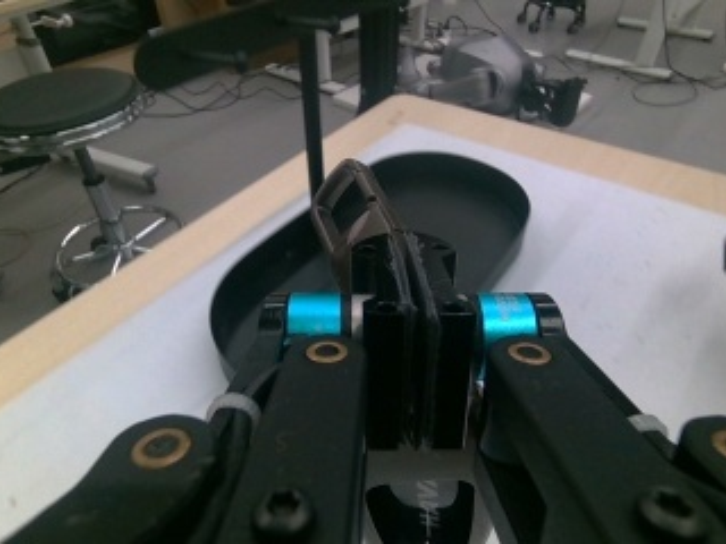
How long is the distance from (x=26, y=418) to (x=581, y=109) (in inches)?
91.61

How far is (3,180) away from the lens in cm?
169.1

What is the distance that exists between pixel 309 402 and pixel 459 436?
0.036 m

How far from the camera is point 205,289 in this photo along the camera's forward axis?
37.6 cm

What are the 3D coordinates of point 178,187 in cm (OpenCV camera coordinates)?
(-62.7, -28.8, 165.8)

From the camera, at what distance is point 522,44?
2749 millimetres

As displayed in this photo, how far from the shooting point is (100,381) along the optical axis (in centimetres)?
31.1

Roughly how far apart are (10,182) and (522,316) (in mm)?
2053

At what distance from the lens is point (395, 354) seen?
8.5 centimetres

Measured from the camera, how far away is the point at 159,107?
2146 millimetres

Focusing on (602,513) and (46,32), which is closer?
(602,513)

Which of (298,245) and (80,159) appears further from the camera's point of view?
(80,159)

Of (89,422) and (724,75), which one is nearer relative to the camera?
(89,422)

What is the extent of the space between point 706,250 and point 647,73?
2486 mm

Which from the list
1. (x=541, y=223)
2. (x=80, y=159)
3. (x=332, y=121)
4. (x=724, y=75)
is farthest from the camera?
(x=724, y=75)

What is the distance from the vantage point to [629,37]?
2806 mm

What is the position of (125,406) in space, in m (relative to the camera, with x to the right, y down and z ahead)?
(-0.145, 0.082, 0.297)

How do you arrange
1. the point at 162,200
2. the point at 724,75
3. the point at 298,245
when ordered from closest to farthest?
the point at 298,245 → the point at 162,200 → the point at 724,75

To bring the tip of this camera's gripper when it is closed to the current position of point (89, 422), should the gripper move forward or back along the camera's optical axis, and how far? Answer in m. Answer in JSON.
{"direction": "forward", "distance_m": 0.176}

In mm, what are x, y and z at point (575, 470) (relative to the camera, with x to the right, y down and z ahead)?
(22, 21, 52)

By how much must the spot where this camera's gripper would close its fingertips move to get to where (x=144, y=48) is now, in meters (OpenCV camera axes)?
(-0.103, -0.105, 0.098)

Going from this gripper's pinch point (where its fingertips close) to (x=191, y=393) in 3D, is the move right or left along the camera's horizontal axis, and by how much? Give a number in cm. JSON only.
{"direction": "left", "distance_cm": 11.5}

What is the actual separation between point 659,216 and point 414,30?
7.423 ft

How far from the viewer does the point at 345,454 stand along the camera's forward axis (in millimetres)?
55

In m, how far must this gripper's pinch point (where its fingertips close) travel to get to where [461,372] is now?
0.032

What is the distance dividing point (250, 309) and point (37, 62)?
1.585m

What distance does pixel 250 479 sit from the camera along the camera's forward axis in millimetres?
51
